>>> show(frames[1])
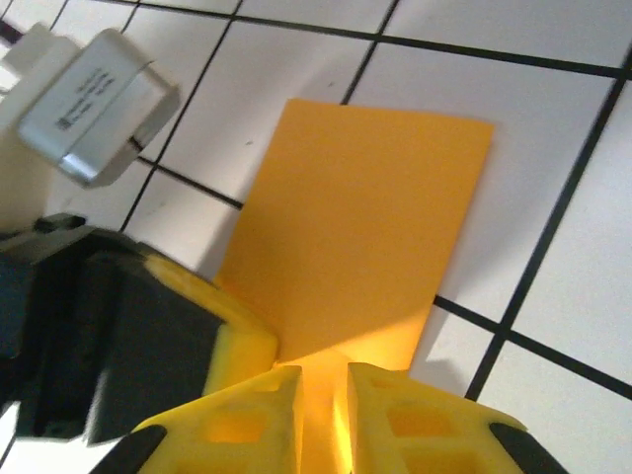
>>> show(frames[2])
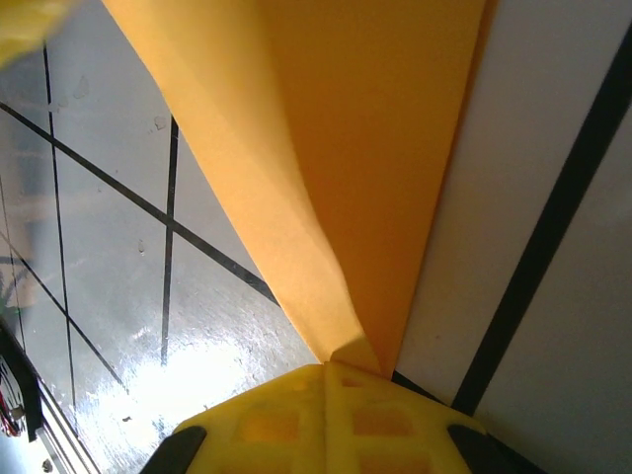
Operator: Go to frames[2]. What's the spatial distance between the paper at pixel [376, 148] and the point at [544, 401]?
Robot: Looks like 5.1 cm.
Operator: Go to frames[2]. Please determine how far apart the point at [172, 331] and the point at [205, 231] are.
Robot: Approximately 4.9 cm.
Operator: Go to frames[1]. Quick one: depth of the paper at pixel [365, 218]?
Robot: The paper at pixel [365, 218] sits about 16.4 cm away.
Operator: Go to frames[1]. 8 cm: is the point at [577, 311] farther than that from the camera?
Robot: Yes
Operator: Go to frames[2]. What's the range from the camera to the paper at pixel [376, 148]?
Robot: Estimated at 7.0 cm.
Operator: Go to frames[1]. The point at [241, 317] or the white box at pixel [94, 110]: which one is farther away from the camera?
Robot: The point at [241, 317] is deeper.
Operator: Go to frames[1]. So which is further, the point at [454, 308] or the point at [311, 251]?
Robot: The point at [311, 251] is further.
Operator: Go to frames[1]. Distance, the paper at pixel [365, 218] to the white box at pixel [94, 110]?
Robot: Roughly 10.4 cm.
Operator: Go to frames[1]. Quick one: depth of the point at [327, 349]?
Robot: Its depth is about 15.7 cm.
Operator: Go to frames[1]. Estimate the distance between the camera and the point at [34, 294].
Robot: That's 9.7 cm.
